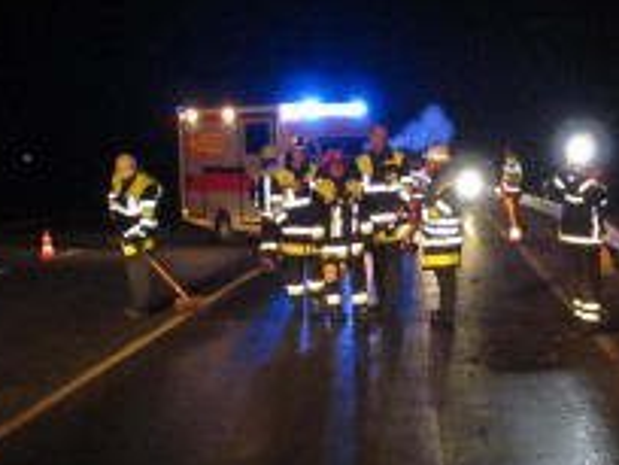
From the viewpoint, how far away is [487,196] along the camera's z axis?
6222 centimetres

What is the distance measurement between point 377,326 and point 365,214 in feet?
3.97

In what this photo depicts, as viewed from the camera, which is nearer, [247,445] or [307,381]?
[247,445]

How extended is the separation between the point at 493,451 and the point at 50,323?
8.95 m

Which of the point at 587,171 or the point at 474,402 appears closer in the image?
the point at 474,402

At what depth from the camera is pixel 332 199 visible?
713 inches

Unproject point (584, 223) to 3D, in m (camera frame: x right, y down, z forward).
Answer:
(3.01, -0.10, 18.69)

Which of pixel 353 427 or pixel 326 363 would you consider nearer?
pixel 353 427

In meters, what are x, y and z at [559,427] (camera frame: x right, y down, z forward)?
(1.70, 1.32, 11.51)

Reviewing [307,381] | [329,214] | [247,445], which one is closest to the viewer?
[247,445]

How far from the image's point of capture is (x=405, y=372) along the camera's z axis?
47.2ft

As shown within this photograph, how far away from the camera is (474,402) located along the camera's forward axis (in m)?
12.6

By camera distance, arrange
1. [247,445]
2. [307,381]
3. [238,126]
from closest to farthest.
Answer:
[247,445], [307,381], [238,126]

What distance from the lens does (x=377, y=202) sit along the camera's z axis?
59.6 feet

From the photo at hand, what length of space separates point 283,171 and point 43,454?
825 cm

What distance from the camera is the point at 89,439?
36.9ft

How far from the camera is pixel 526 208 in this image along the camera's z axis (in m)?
45.7

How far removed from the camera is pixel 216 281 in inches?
971

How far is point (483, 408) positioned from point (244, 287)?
11.3 m

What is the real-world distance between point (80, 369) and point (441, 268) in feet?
15.2

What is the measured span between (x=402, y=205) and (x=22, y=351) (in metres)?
4.73

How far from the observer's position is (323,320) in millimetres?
18518

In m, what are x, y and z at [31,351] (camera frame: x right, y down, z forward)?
(-2.56, 1.10, 16.11)
